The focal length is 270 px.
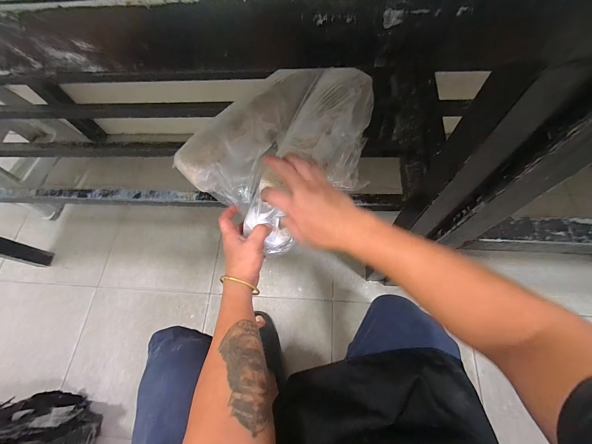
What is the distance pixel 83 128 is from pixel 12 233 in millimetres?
466

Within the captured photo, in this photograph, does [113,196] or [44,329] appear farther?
[44,329]

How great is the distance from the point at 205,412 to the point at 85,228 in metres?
0.967

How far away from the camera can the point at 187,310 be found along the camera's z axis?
0.861 m

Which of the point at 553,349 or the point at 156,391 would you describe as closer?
the point at 553,349

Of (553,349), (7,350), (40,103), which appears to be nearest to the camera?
(553,349)

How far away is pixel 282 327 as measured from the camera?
2.722 ft

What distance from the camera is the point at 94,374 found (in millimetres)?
802

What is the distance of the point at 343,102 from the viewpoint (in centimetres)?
48.6

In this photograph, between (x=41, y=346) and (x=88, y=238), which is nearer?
(x=41, y=346)

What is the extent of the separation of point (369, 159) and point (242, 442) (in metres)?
0.802

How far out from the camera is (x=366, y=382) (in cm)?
43.7

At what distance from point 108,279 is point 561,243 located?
117.5 centimetres

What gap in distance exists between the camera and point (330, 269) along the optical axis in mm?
879

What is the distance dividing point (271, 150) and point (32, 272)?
3.269 ft

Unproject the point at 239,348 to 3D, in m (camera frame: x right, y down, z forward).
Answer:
(-0.073, 0.165, 0.355)

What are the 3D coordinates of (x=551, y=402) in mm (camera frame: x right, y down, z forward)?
(222, 156, 236)

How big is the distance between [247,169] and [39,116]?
1.011 metres

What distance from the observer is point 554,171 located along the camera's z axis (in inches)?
10.55

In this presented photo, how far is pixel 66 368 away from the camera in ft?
2.668

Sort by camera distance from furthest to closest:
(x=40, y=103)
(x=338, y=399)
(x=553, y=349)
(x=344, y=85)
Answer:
(x=40, y=103)
(x=344, y=85)
(x=338, y=399)
(x=553, y=349)

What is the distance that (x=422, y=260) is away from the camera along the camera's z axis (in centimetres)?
32.3

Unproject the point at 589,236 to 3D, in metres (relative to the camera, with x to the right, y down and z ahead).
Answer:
(0.474, 0.022, 0.439)
